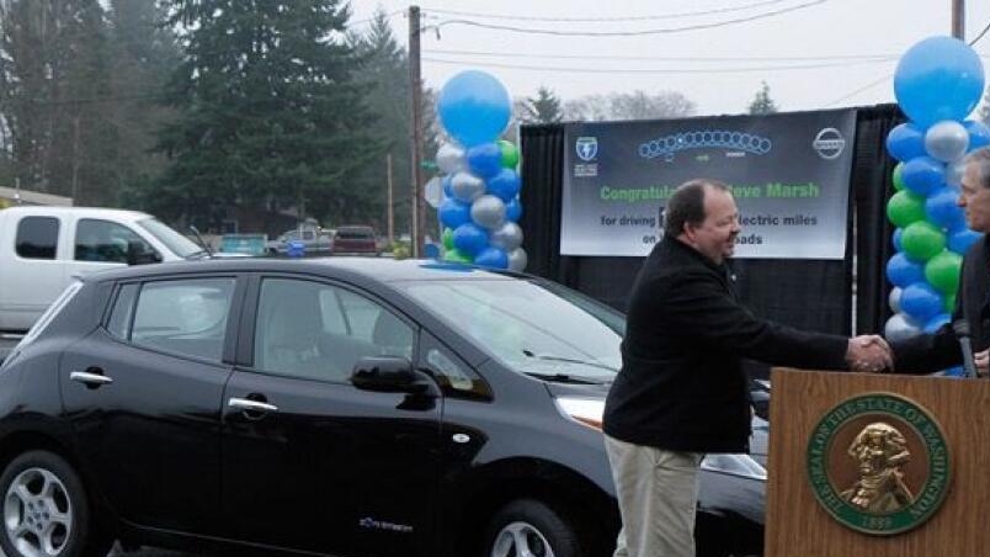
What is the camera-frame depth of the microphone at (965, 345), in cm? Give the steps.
Edges: (959, 319), (971, 378)
Actual size parallel to the image plane ≈ 15.9 cm
Size in the image = √((971 − 959)² + (378 − 319)²) = 60 px
Focal length ≈ 1320 px
Distance from the camera = focal length × actual size / size in the image = 1320 × 15.9 / 60 = 349.8 cm
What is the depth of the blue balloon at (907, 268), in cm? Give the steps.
Edges: (886, 270), (923, 270)
Actual size parallel to the image plane ≈ 28.8 cm
Size in the image = 923 − 886 = 37 px
Distance from the camera = focal length × actual size / size in the image = 1320 × 28.8 / 37 = 1027.5 cm
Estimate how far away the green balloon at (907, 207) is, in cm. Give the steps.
Edges: (886, 209), (924, 209)
Actual size parallel to the image plane ≈ 29.4 cm
Size in the image = 924 − 886 = 38 px
Distance from the camera = focal length × actual size / size in the image = 1320 × 29.4 / 38 = 1021.3 cm
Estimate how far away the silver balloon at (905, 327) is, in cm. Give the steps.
Edges: (883, 331), (922, 331)
Actual size parallel to the image plane ≈ 30.1 cm
Size in the image = 922 − 883 = 39 px
Distance from the camera = focal length × actual size / size in the image = 1320 × 30.1 / 39 = 1018.8 cm
